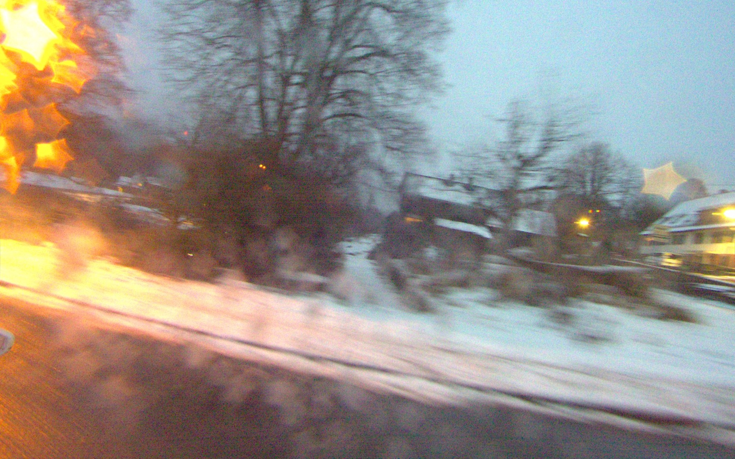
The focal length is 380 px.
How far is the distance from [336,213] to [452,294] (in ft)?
10.7

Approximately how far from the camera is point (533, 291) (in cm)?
773

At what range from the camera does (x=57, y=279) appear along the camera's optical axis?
656 cm

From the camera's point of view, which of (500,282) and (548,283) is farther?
(500,282)

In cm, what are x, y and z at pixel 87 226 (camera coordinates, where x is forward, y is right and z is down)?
(1043, -779, -36)

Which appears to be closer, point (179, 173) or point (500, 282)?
point (179, 173)

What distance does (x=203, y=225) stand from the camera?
7.60m

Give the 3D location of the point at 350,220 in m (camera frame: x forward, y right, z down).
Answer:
(8.69, -0.44, -0.44)

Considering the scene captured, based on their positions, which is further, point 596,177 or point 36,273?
point 596,177

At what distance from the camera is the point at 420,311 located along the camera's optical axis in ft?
29.3

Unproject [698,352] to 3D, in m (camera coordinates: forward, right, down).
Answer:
(5.82, 5.08, 1.67)

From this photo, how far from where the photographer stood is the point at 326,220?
8516mm

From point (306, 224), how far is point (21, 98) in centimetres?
1305

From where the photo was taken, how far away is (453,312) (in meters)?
7.20

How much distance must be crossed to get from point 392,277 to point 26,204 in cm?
1421

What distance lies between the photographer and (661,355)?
18.7 ft

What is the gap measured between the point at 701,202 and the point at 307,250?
64.0 m

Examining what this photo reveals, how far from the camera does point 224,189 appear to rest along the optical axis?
778 centimetres

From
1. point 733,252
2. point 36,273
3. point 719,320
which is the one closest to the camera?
point 36,273

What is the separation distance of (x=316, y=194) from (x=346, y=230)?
1590 mm

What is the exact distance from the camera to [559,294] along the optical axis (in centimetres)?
754

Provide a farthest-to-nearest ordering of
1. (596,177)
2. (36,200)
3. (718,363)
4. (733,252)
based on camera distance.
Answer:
1. (733,252)
2. (36,200)
3. (596,177)
4. (718,363)

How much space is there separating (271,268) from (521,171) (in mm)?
11775
